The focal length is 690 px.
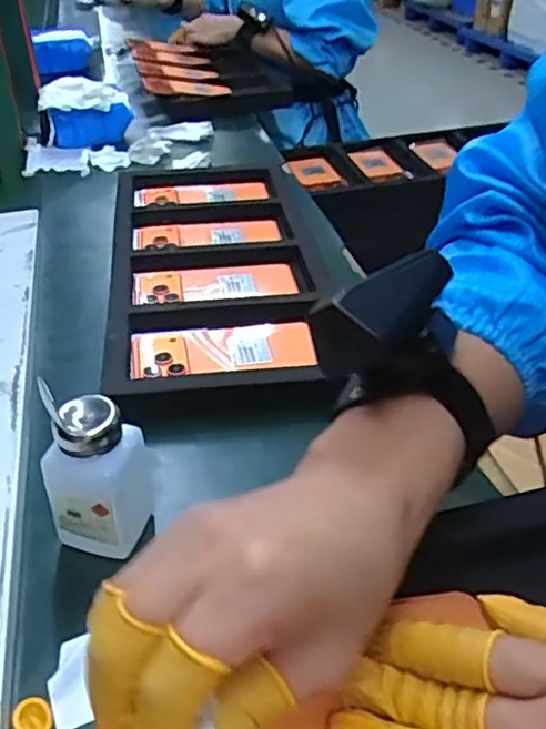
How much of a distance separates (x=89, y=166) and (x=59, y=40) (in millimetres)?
497

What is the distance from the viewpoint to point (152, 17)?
5.758 ft

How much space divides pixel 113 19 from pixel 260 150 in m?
0.882

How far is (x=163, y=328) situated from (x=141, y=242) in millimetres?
207

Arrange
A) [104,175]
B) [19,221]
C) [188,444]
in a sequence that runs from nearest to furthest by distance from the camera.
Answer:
[188,444]
[19,221]
[104,175]

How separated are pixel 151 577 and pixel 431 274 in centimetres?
16.9

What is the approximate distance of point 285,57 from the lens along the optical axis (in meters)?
1.383

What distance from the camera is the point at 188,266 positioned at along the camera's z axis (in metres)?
0.784

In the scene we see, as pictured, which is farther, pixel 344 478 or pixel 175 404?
pixel 175 404

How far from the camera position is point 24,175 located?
1.037 m

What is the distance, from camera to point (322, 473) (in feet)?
0.871

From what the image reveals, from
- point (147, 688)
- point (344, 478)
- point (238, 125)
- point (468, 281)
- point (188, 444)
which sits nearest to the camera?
point (147, 688)

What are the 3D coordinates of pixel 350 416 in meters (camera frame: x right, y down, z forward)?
(0.032, 0.022, 0.294)

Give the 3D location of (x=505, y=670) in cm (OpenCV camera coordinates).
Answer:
(7.5, 9.9, 22.6)

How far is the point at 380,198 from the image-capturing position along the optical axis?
1.209 metres

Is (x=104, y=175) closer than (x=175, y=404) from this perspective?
No

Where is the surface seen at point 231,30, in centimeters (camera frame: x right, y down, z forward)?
(-8.6, -67.5, 139.6)

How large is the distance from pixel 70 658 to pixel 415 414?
10.18 inches

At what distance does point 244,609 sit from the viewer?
0.193 meters

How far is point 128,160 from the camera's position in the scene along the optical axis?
3.508ft

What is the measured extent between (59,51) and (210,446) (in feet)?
3.777

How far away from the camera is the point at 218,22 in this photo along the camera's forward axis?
138.4 cm

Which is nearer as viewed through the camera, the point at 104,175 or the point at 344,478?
the point at 344,478
